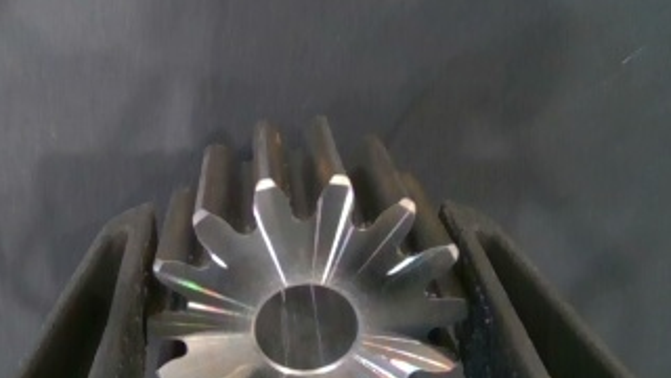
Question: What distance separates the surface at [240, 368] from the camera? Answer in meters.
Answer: 0.104 meters

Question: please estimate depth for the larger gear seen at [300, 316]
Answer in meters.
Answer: 0.102 meters

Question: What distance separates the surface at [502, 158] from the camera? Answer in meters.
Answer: 0.154 meters

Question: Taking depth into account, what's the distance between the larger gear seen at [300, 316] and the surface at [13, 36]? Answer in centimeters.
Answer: 8.4 centimeters

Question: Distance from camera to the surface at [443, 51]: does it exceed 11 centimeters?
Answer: Yes

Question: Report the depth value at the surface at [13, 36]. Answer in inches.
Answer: 5.2 inches

